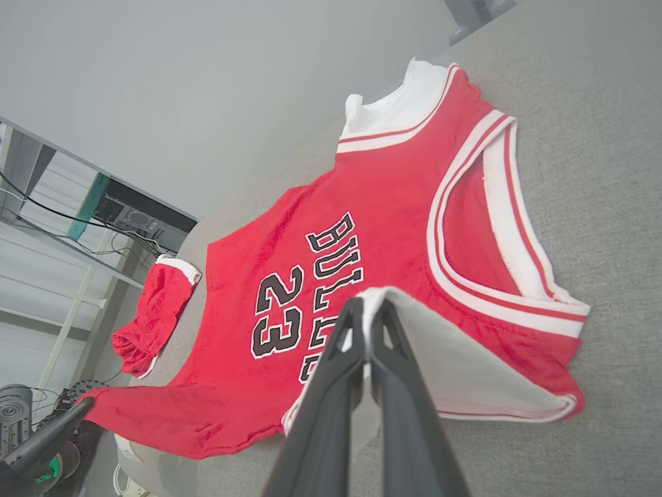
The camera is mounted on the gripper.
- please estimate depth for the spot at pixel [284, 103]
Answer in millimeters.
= 770
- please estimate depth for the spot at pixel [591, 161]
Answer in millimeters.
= 186
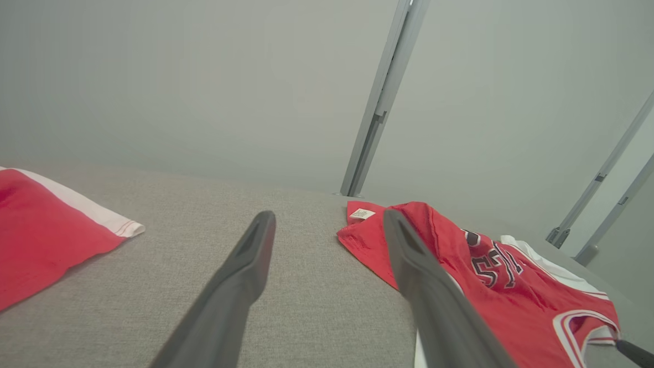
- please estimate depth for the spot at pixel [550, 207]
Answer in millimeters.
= 1031
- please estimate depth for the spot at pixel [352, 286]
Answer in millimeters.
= 278
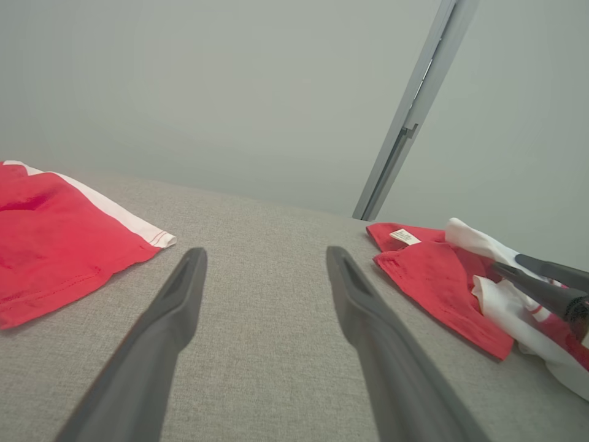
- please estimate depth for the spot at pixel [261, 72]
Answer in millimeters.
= 616
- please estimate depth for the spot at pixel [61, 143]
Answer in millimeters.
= 612
